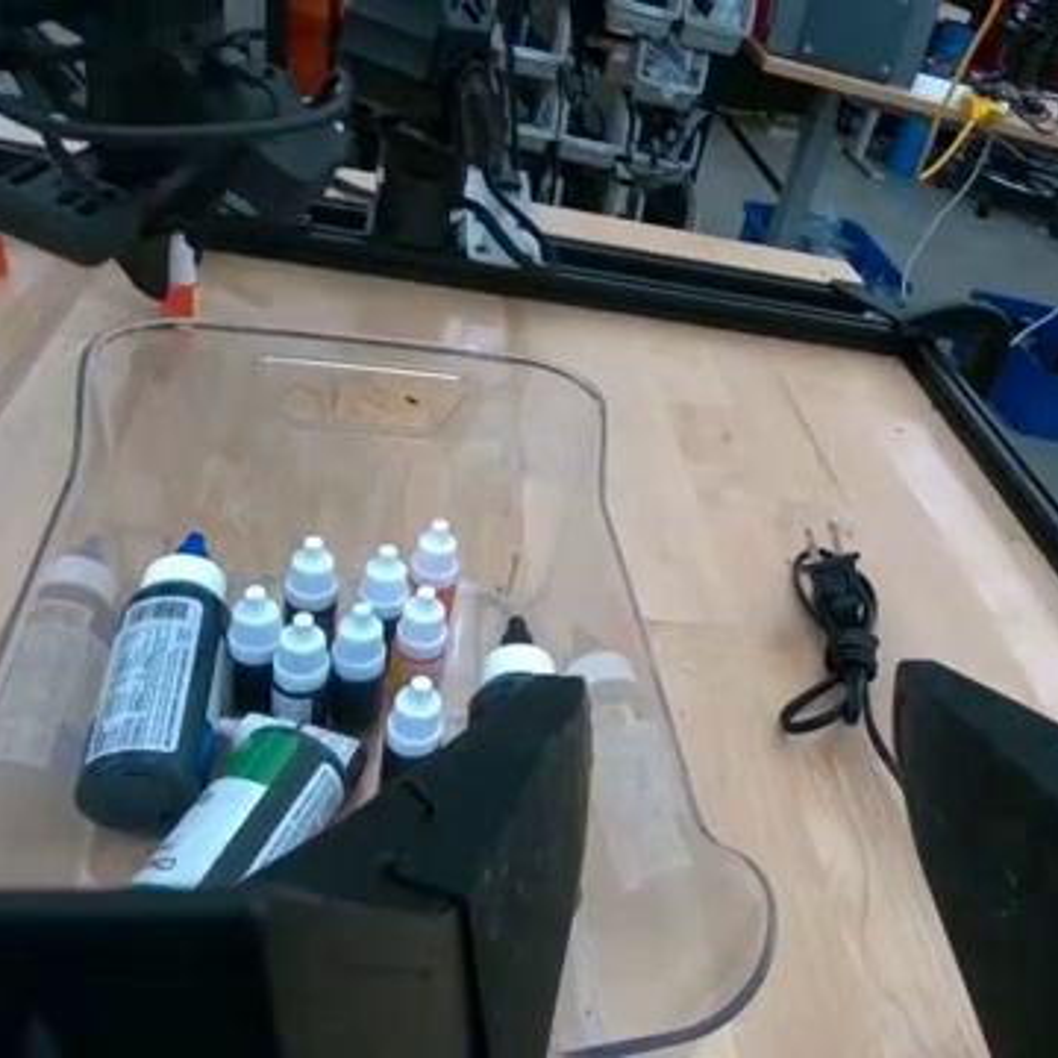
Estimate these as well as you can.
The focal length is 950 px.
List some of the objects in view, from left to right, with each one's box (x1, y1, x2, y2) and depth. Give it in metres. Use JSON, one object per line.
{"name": "small white-capped bottle", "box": [226, 585, 282, 714], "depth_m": 0.308}
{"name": "small white-capped bottle", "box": [270, 611, 329, 726], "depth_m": 0.305}
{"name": "small white-capped bottle", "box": [285, 535, 341, 638], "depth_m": 0.318}
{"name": "small white-capped bottle", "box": [329, 602, 388, 735], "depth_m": 0.316}
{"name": "small white-capped bottle", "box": [409, 520, 461, 614], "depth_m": 0.340}
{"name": "clear plastic bin", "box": [558, 68, 629, 168], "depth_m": 2.140}
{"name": "clear plastic bin", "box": [632, 38, 708, 109], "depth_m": 2.028}
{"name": "black power cord", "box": [779, 526, 899, 782], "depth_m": 0.428}

